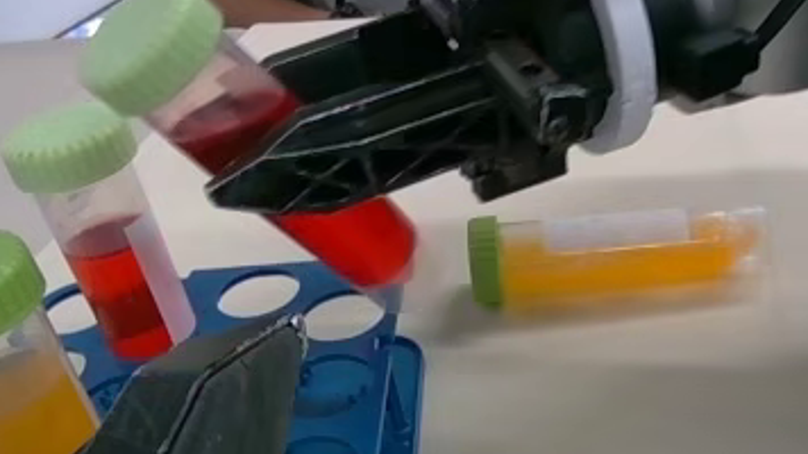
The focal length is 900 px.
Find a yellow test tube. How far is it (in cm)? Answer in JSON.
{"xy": [613, 257], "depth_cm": 35.3}
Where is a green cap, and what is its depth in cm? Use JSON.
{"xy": [71, 148], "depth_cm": 24.9}
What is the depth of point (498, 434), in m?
0.307
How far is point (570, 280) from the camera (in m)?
0.354
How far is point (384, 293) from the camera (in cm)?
29.3
